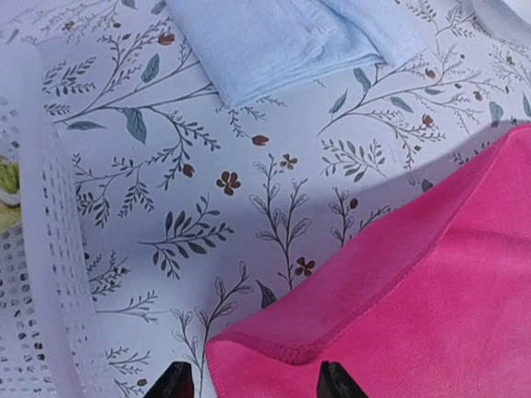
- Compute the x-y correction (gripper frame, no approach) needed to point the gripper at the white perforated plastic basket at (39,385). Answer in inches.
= left by 7.0; down by 4.7
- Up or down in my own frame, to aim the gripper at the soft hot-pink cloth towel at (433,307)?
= down
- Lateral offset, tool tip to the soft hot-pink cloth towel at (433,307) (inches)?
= right by 5.1
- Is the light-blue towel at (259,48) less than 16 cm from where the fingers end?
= no
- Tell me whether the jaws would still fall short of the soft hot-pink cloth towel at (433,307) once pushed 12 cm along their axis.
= no
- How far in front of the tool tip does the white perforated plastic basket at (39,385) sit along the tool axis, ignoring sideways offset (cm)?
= 5.1
